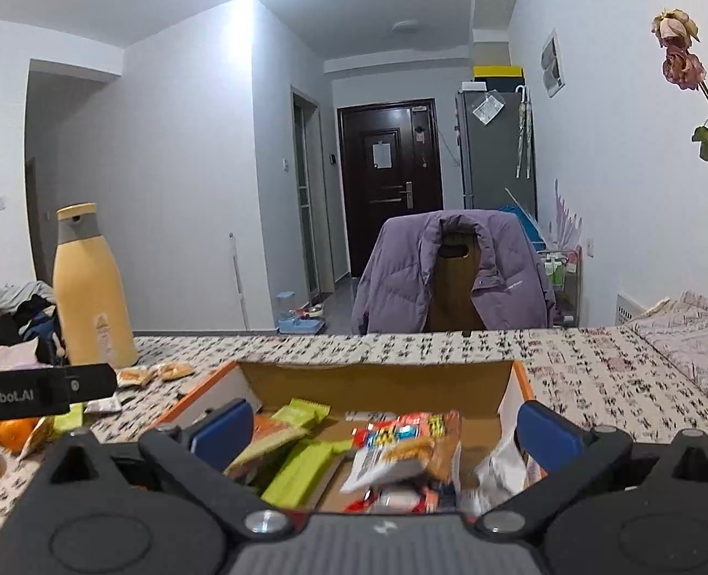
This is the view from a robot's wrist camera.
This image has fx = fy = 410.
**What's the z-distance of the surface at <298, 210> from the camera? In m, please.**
Roughly 3.559 meters.

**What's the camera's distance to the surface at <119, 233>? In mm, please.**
Roughly 3062 millimeters.

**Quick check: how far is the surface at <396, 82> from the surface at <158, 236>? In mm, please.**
Roughly 3186 millimeters.

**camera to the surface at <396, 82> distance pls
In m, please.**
Roughly 4.361 meters.

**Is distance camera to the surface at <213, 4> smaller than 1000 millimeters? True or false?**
False.

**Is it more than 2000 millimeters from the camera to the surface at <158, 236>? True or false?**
True.

